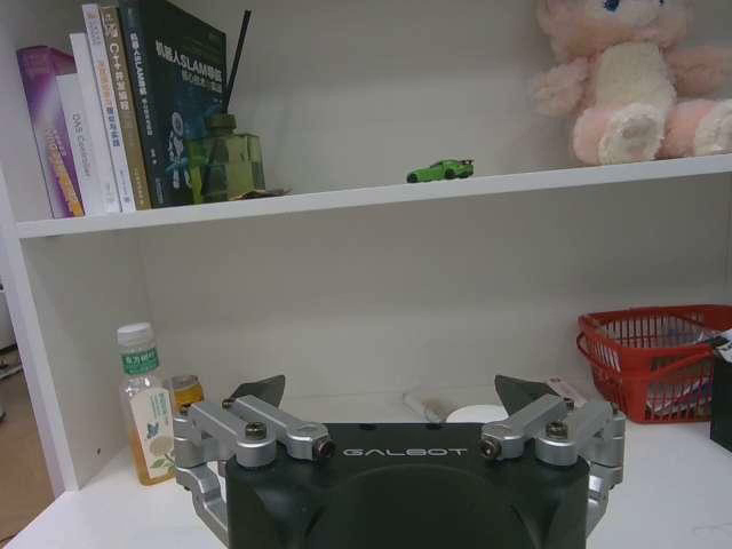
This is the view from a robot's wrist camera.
Q1. Does pixel (534,246) appear deeper in the image than pixel (708,488)?
A) No
B) Yes
A1. B) Yes

Q2. Does pixel (301,222) appear deeper in the image than pixel (34,204)?
A) No
B) Yes
A2. B) Yes

Q3. Does pixel (657,486) appear deeper in the image than pixel (309,40)?
A) No
B) Yes
A3. A) No

Q4. Can you tell how far pixel (101,476) is from the camera?
A) 134.0 centimetres
B) 40.8 centimetres
C) 90.1 centimetres
D) 60.6 centimetres
A4. D) 60.6 centimetres

Q5. Based on this photo, what's the distance between pixel (34,204) and pixel (708,488)?
A) 224.3 centimetres
B) 136.8 centimetres
C) 50.9 centimetres
D) 83.5 centimetres
A5. D) 83.5 centimetres

Q6. Please determine how far apart pixel (301,222) and pixel (309,40) are.
A) 14.7 centimetres
B) 7.8 centimetres
C) 27.8 centimetres
A6. C) 27.8 centimetres

Q7. Compute the norm of the vector from pixel (101,476) to pixel (534,246).
A) 34.5 centimetres
B) 71.8 centimetres
A7. B) 71.8 centimetres

